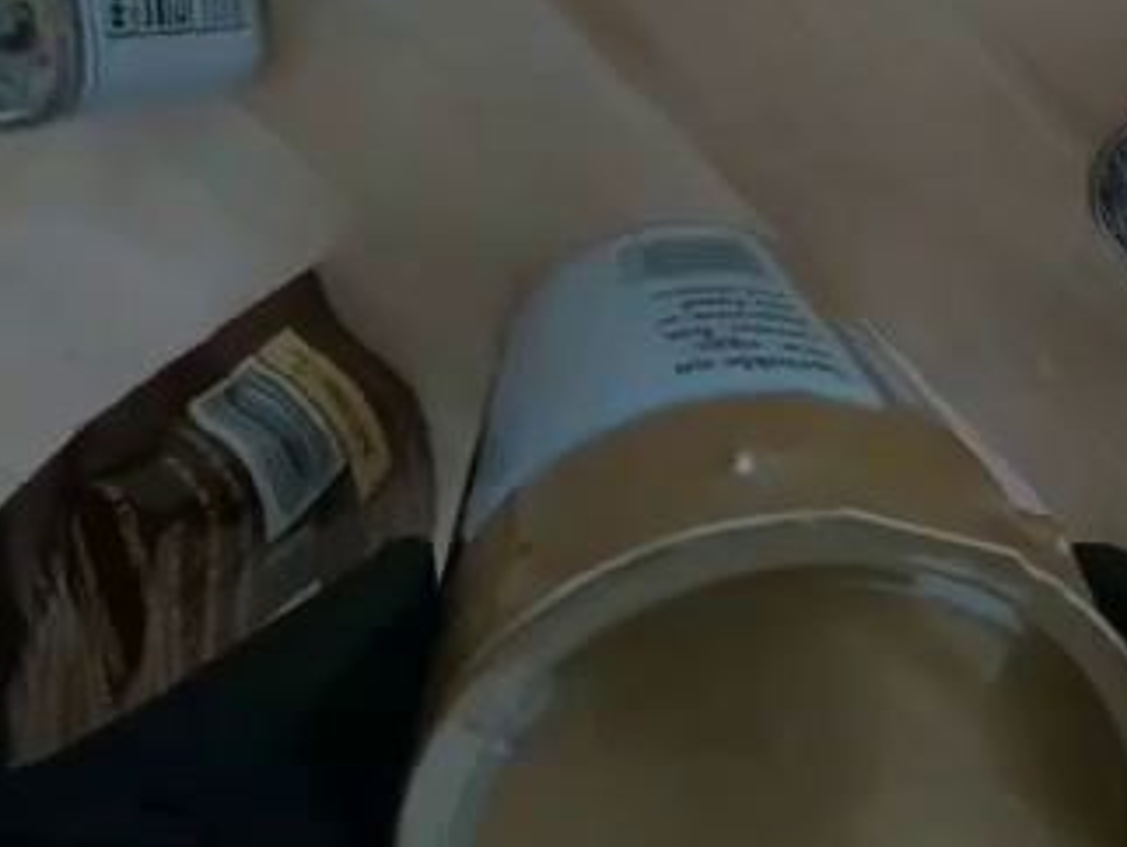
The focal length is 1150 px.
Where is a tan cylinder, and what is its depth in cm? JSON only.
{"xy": [796, 775], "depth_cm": 8.4}
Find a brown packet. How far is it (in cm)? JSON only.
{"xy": [243, 477], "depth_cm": 12.7}
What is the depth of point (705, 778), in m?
0.083
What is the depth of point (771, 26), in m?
0.174
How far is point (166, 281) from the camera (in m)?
0.175
